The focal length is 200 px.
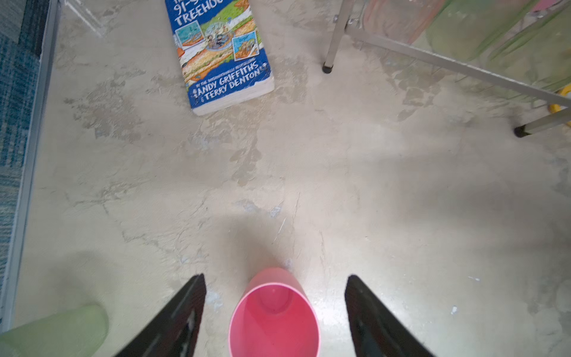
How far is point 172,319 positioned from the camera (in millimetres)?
68

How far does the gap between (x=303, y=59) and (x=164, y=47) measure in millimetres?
237

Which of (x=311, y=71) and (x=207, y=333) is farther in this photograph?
(x=311, y=71)

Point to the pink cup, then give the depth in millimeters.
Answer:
[274,315], 262 millimeters

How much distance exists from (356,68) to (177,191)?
33.8 centimetres

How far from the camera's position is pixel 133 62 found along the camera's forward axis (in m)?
0.34

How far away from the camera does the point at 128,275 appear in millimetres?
274

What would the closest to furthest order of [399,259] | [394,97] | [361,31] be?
[361,31] → [399,259] → [394,97]

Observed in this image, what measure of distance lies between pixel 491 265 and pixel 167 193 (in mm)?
465

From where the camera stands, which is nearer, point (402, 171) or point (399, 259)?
point (399, 259)

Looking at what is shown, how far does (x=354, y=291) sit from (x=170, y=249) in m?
0.27

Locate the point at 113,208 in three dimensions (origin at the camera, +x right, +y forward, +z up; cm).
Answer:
(-23.3, 29.1, -4.9)

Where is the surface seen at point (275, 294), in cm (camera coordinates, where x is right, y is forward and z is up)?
(0.2, 26.8, -15.3)

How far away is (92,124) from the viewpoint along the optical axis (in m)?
0.32

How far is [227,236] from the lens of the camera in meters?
0.28

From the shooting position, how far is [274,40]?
0.34 meters

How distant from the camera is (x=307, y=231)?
0.930 feet

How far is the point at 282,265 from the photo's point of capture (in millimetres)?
275
